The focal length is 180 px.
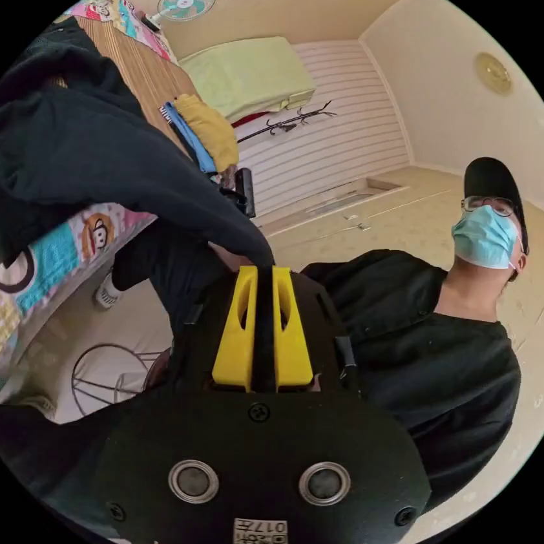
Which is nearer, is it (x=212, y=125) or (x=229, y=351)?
(x=229, y=351)

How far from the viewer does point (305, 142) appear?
195.5cm

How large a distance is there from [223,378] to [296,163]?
2534 millimetres

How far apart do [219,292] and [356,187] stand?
109.10 inches

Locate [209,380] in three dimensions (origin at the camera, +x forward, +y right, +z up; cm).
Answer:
(6.0, -2.4, -4.1)

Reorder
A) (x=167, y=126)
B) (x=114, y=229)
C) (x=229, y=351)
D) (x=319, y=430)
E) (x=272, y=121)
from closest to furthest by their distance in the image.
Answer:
(x=319, y=430)
(x=229, y=351)
(x=114, y=229)
(x=167, y=126)
(x=272, y=121)

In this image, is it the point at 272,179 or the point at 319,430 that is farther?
the point at 272,179

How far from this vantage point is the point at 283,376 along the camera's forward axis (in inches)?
2.47

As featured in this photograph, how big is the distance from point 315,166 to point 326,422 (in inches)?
102.36

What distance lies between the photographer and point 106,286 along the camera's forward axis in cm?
55.6

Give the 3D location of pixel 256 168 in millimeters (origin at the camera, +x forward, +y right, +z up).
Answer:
(2135, -198, 1333)

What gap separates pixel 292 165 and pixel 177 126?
1.977 metres

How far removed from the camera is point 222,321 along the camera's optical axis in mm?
81

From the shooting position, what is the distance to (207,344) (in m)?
0.071

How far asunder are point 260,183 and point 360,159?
143.0 centimetres

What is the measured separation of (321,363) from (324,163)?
260.6 centimetres

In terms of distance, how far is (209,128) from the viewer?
50.0 cm

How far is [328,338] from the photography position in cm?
7.6

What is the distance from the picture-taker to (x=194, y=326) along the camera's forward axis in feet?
0.255

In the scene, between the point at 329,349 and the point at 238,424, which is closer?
the point at 238,424

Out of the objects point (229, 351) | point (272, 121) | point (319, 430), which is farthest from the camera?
point (272, 121)

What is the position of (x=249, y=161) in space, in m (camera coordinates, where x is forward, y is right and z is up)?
(2.080, -0.278, 1.412)

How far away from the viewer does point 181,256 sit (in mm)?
431
